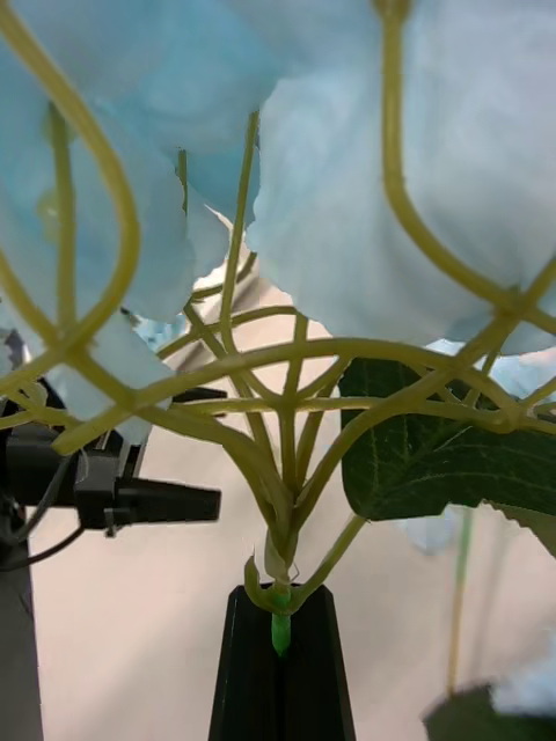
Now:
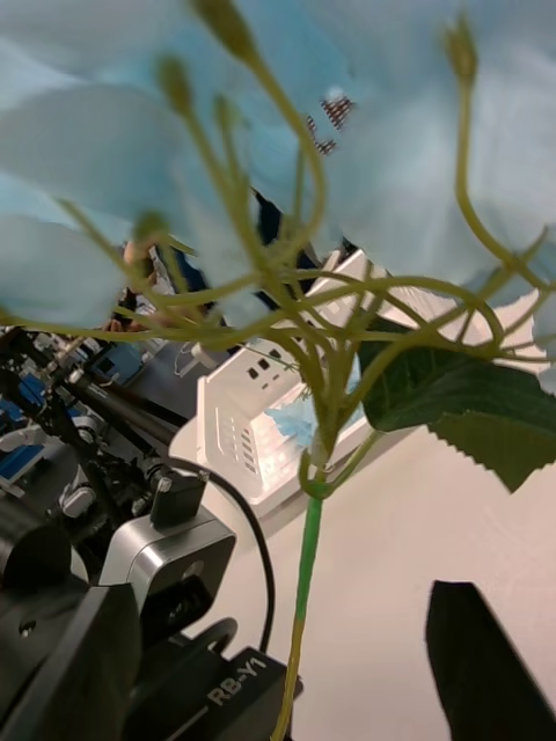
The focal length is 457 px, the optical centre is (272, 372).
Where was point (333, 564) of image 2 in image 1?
[168, 471]
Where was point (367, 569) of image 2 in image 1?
[194, 465]
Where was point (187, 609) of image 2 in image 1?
out of view
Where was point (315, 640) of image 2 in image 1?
[161, 533]
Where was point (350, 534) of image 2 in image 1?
[179, 443]
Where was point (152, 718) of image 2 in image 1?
out of view
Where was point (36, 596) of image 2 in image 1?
out of view
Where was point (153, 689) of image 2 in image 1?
out of view
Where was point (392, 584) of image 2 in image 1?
[211, 470]
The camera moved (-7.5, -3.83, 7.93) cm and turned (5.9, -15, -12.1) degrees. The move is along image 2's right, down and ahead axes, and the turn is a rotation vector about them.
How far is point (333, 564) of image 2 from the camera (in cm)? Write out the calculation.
Same point in image 1: (168, 471)
Lens distortion: small
Corrected for the turn = (168, 471) rotated by (-5.9, 15, 12.1) degrees = (264, 506)
Shift in x = 264 − 333 = -69 px
Pixels from centre = 264 − 272 = -8 px
Depth = (focal length × move right − pixels from centre × move ahead) / shift = (457 × (-7.5) − (-8) × 7.93) / (-69) = (-3427.5 − (-63.44)) / (-69) = -3364.06 / (-69) = 48.8 cm
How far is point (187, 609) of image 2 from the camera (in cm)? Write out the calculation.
Same point in image 1: out of view, so can't triangulate
Depth by eye ≈ 17.2 cm
